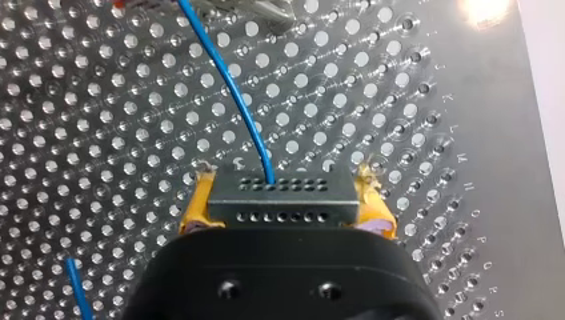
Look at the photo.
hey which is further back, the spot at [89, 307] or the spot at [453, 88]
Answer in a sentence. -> Between the spot at [89, 307] and the spot at [453, 88], the one lying at greater depth is the spot at [89, 307].
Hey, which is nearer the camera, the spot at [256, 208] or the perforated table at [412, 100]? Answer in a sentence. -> Of the two, the spot at [256, 208] and the perforated table at [412, 100], the one nearest the camera is the spot at [256, 208].
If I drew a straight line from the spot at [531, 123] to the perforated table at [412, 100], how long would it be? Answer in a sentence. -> Measured in 3D, the distance from the spot at [531, 123] to the perforated table at [412, 100] is 7.3 cm.
